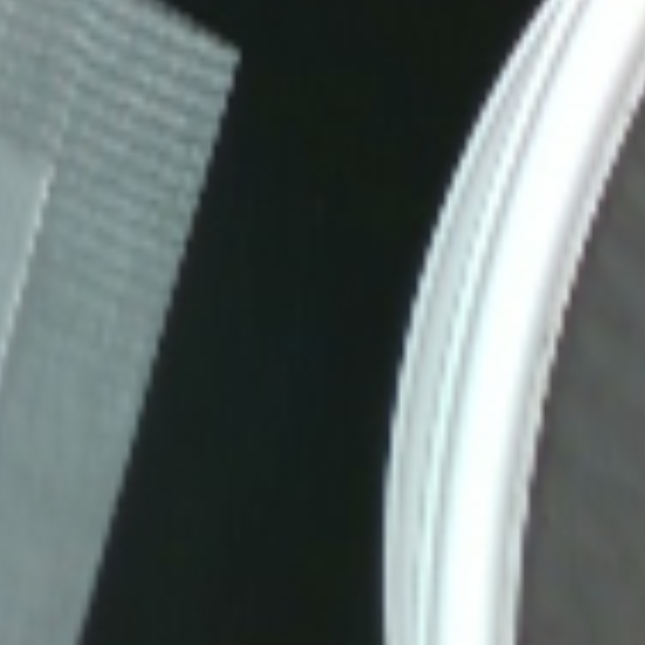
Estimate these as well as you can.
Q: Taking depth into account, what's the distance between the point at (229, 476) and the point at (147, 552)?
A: Approx. 2.9 cm.
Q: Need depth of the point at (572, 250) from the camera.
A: Approx. 31.7 cm.
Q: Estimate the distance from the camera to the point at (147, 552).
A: Approx. 49.3 cm.
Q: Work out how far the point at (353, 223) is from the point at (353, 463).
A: Approx. 4.7 cm.
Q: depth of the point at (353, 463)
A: Approx. 49.4 cm.
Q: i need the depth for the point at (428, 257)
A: Approx. 49.6 cm.
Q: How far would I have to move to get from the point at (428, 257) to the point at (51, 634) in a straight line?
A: Approx. 13.3 cm.
